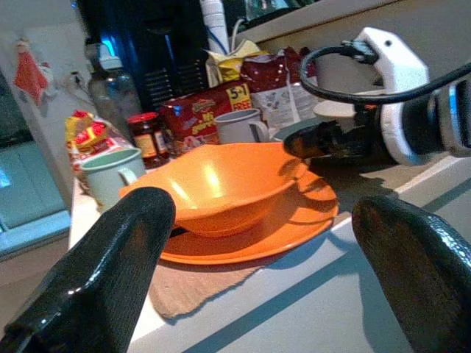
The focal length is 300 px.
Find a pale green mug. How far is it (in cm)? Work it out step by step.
Position in the image: (110, 172)
Edges: (90, 188), (143, 167)
Size in the image = sqrt((143 - 90)**2 + (188 - 167)**2) = 57 px
Physical size ~ 7.3 cm
Depth = focal length * physical size / size in the image = 300 * 7.3 / 57 = 38.4 cm
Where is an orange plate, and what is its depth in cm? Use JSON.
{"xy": [305, 212], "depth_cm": 29.4}
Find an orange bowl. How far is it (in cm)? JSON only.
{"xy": [224, 187], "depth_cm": 36.7}
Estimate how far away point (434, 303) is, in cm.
6.4
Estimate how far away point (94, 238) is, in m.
0.066
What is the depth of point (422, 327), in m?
0.069
